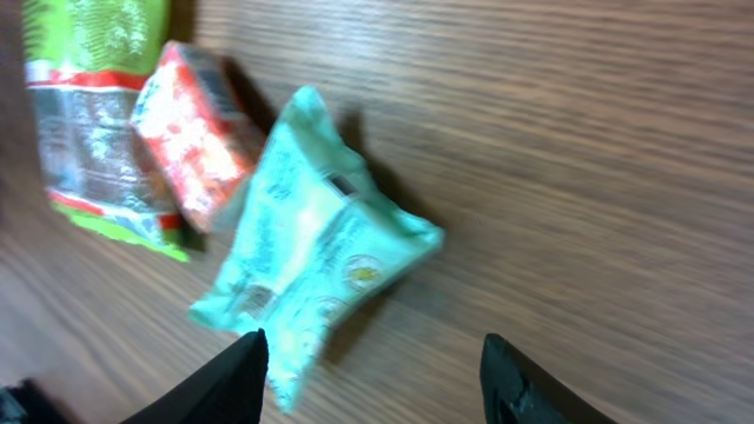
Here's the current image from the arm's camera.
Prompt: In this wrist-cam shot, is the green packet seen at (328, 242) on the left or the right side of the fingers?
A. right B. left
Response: B.

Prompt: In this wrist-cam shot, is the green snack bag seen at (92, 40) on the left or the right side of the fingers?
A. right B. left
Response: B.

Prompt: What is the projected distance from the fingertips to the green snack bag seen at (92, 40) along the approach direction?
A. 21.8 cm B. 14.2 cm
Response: B.

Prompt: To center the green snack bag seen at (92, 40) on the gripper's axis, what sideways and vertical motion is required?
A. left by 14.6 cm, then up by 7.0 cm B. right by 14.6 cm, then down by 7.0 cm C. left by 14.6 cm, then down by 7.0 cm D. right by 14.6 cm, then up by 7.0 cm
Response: A.

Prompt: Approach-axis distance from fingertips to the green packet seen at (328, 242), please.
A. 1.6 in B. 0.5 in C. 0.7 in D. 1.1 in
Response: A.

